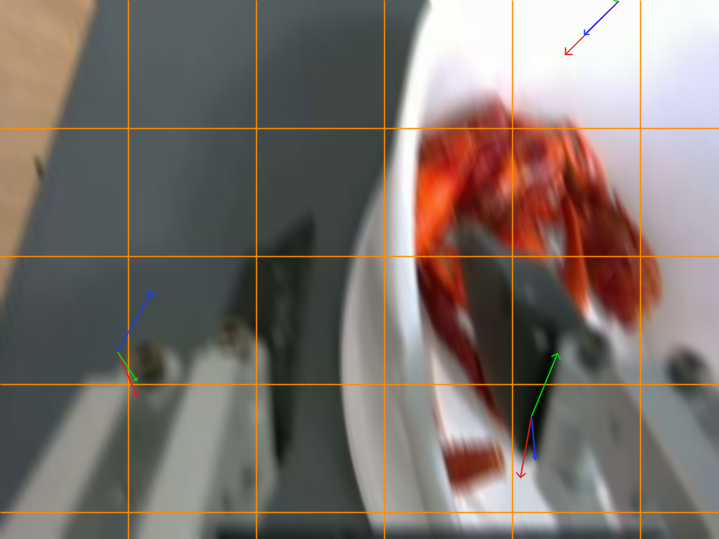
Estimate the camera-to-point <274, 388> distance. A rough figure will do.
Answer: 9cm
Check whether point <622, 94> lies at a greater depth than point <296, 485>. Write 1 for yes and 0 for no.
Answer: 1
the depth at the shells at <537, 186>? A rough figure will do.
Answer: 18cm
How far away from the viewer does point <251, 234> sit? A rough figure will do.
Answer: 18cm
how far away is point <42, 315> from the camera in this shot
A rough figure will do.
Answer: 15cm
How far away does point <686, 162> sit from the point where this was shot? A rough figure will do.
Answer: 20cm
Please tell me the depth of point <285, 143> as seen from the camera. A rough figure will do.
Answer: 20cm
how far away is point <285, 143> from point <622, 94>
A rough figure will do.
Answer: 16cm
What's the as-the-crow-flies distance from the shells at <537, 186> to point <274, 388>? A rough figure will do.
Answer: 14cm
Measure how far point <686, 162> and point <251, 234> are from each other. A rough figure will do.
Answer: 20cm
